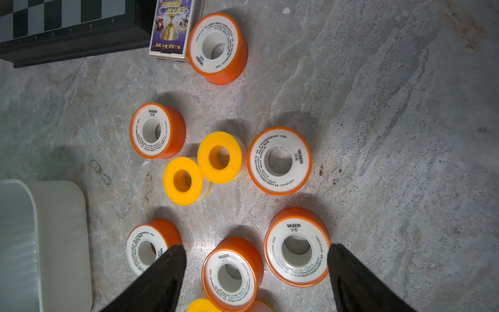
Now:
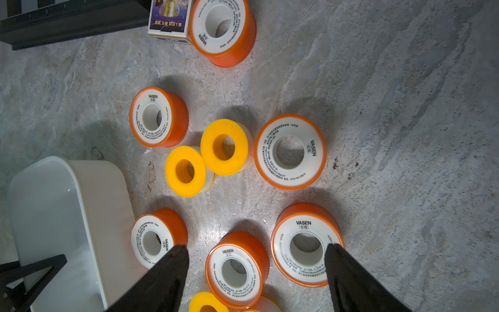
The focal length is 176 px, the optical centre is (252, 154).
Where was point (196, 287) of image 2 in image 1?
[192, 296]
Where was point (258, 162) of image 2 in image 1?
[251, 170]
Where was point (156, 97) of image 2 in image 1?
[155, 111]
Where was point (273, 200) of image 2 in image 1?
[266, 206]
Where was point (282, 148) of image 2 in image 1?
[272, 157]
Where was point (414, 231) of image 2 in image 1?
[393, 230]
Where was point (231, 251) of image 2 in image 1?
[226, 256]
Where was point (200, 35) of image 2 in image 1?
[197, 57]
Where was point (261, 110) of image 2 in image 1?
[253, 123]
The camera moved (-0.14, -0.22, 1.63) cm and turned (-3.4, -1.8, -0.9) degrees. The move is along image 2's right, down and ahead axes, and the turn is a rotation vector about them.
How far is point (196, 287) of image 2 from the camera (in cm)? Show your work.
Same point in image 1: (192, 296)
Lens distortion: small, but non-square pixels can throw off triangulation
Depth by eye: about 23.9 cm
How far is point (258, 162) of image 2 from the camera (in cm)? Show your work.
Same point in image 1: (251, 170)
Lens distortion: small
Without the rotation = (251, 170) rotated by (3.4, 1.8, 0.9) degrees = (256, 160)
Parallax in x = 256 - 258 = -2 px, too small to triangulate
Depth by eye: about 17.9 cm
